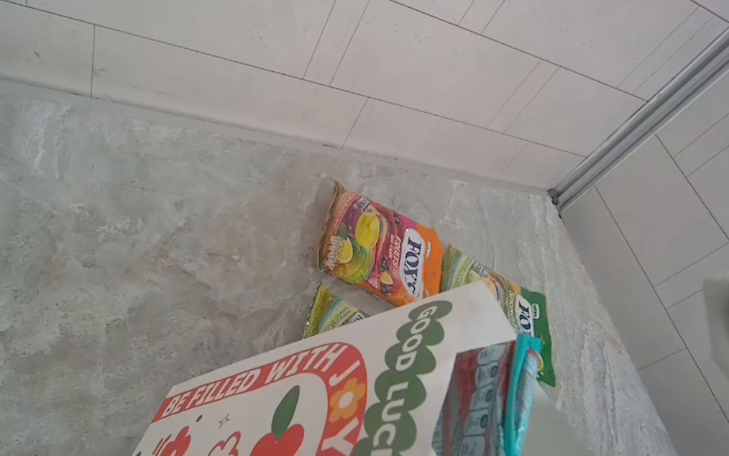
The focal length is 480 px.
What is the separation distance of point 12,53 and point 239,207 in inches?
10.86

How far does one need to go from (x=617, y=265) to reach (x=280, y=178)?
0.597 m

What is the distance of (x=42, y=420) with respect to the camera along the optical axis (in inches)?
13.56

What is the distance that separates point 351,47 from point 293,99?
3.86 inches

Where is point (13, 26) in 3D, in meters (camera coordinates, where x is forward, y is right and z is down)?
(0.480, -0.356, -0.189)

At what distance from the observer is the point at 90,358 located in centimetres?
38.4

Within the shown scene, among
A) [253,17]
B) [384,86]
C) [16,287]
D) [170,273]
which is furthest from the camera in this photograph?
[384,86]

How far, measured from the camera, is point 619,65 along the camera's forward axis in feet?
2.397

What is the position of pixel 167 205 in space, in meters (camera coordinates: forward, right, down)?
(0.501, -0.211, -0.020)

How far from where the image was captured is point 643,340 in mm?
790

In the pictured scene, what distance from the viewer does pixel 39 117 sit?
19.19 inches

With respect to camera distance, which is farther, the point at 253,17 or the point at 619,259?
the point at 619,259

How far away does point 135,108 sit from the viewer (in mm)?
557

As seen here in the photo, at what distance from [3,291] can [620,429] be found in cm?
71.5

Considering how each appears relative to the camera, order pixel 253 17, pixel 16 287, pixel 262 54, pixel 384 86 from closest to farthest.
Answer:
pixel 16 287, pixel 253 17, pixel 262 54, pixel 384 86

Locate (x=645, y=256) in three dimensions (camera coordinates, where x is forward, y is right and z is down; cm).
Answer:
(80.4, 45.2, 4.7)

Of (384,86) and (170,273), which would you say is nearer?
(170,273)

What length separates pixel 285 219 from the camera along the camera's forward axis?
1.862ft

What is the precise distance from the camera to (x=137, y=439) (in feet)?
1.203

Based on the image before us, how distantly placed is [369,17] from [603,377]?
54.7 cm

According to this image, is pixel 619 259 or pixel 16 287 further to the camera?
pixel 619 259

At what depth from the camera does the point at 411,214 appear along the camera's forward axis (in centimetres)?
68.3

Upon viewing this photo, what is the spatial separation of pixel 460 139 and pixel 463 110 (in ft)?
0.183
